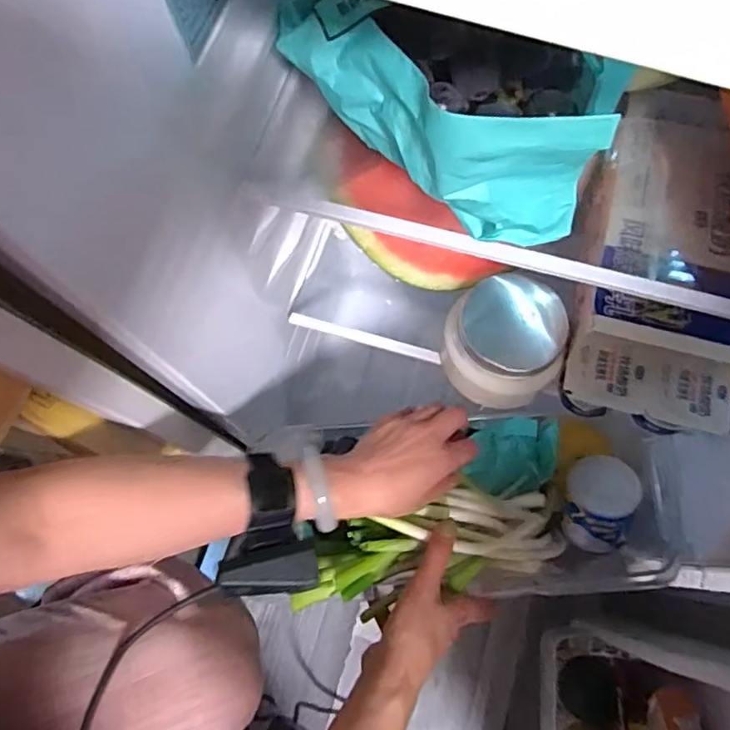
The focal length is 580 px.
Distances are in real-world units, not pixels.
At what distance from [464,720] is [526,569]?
0.294 meters

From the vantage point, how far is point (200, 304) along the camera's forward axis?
38.3 centimetres

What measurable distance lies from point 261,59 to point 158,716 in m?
0.418

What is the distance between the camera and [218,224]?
0.353 m

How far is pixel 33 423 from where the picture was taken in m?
0.388

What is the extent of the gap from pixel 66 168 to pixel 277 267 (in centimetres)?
25.6

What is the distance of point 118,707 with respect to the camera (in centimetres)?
38.2

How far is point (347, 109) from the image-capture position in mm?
310

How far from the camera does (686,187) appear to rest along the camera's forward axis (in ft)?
1.391

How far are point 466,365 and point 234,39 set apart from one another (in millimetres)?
274

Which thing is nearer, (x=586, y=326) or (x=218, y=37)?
(x=218, y=37)

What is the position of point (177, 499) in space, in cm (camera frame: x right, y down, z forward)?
(-12.4, 8.9, 39.3)

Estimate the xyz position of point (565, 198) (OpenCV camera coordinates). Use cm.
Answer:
(10.5, -8.7, 29.8)

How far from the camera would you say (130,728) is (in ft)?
1.250

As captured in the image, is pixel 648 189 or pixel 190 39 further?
pixel 648 189

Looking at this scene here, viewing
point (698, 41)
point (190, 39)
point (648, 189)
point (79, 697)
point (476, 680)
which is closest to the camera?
point (698, 41)

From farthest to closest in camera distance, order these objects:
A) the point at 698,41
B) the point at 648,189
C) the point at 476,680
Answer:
the point at 476,680 → the point at 648,189 → the point at 698,41

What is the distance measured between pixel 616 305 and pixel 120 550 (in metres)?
0.370

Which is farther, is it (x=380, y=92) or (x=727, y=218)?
(x=727, y=218)

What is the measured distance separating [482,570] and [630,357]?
221 millimetres

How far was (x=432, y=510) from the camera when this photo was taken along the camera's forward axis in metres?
0.514

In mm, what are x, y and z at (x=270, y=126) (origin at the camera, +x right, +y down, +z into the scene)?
(-59, -151, 366)

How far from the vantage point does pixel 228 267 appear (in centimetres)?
39.7
